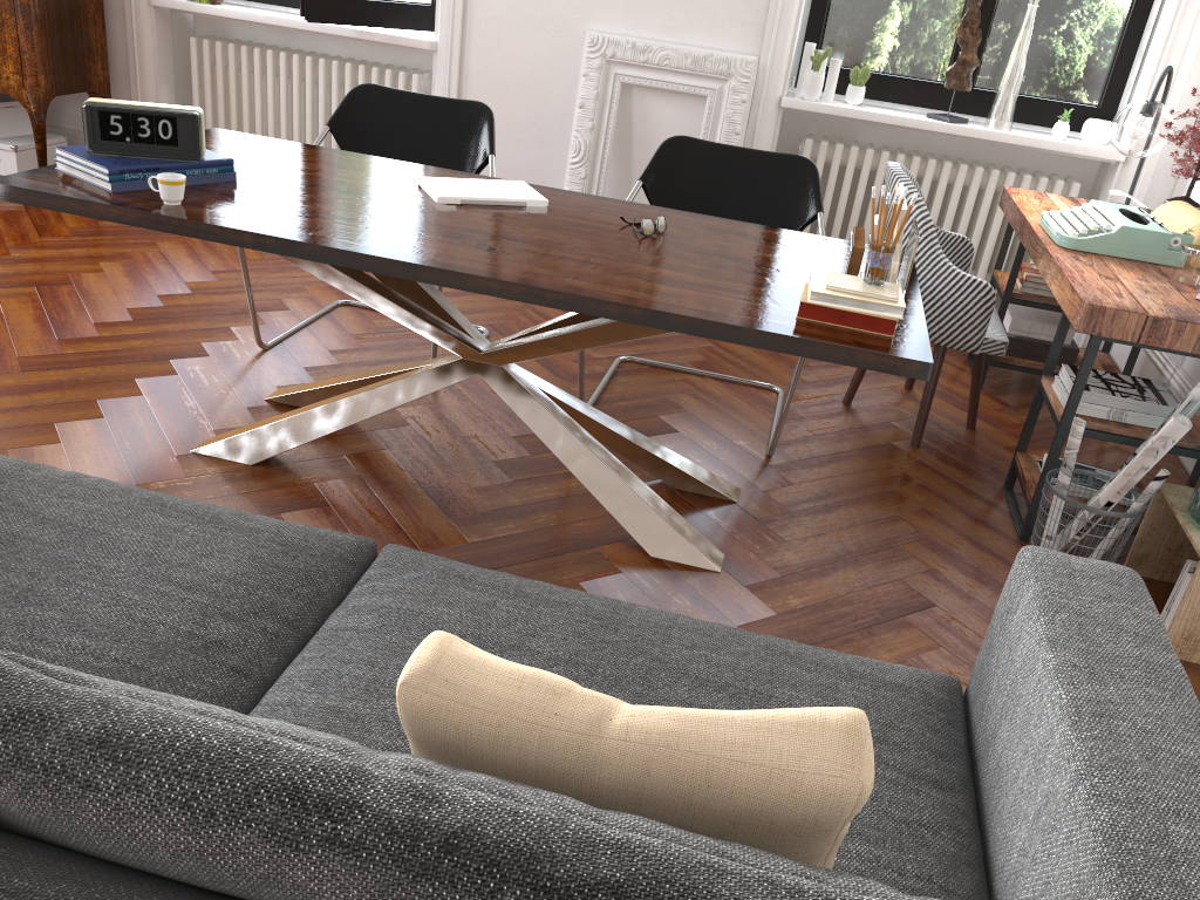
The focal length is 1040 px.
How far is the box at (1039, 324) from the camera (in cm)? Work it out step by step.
Edges: (1003, 320), (1075, 332)
True size ≈ 30.2 cm
Apparent size = sqrt((1075 - 1003)^2 + (332 - 320)^2) = 73 px
Distance = focal length * true size / apparent size = 1040 * 30.2 / 73 = 430.2 cm
